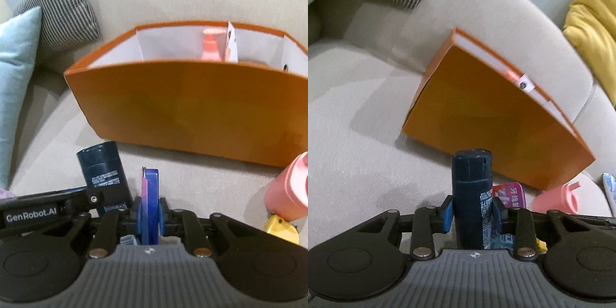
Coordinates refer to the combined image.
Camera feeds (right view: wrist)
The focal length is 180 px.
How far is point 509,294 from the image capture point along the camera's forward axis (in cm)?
3.8

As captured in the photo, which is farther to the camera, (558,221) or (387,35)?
(387,35)

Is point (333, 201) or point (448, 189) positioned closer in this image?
point (333, 201)

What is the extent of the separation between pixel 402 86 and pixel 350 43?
0.548 ft

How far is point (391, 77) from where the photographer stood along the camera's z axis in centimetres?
25.5

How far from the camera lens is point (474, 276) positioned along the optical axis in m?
0.05

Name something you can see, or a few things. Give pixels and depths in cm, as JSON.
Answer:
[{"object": "dark bottle", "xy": [471, 186], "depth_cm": 11.7}]

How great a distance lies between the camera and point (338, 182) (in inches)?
5.57

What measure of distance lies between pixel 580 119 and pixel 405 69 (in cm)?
48.0

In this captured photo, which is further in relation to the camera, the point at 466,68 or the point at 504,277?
the point at 466,68

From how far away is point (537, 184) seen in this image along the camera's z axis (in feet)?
0.91

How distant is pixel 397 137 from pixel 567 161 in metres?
0.24

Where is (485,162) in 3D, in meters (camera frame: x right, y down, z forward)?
(0.016, 0.005, 0.117)

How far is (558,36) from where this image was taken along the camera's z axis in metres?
0.30

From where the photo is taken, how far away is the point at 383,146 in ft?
0.62

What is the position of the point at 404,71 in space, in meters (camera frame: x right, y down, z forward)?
(-0.107, -0.149, 0.282)

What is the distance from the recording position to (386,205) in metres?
0.16

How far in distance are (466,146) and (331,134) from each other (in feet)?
0.54
